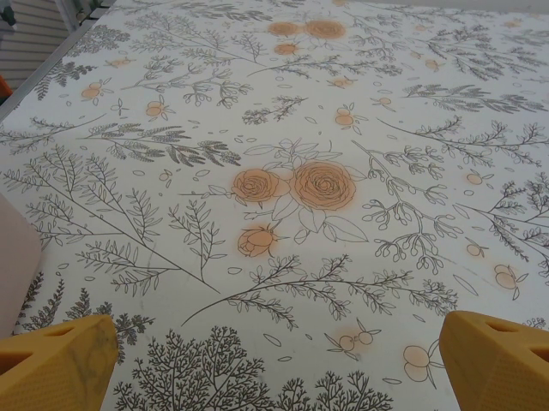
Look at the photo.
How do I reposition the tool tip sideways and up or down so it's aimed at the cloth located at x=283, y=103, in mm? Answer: 6 millimetres to the right / 32 millimetres up
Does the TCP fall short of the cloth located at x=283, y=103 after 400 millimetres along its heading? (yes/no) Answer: no
